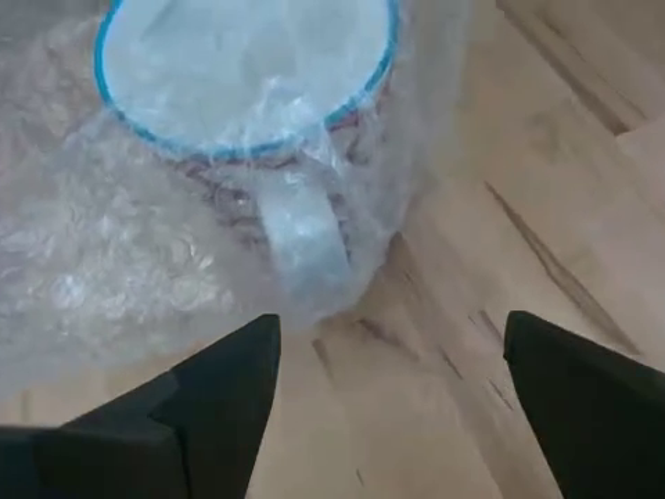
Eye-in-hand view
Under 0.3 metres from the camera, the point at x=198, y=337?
Yep.
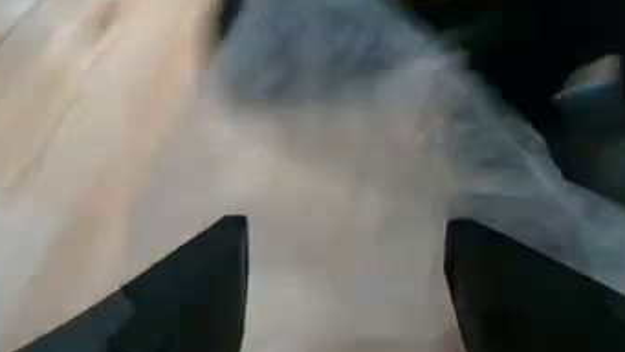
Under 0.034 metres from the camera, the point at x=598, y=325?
Nope.
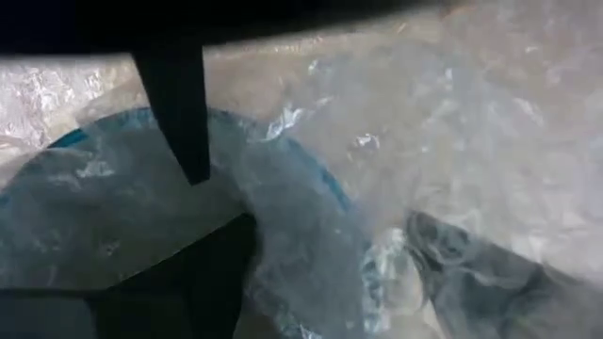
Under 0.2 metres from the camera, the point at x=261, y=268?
Yep.
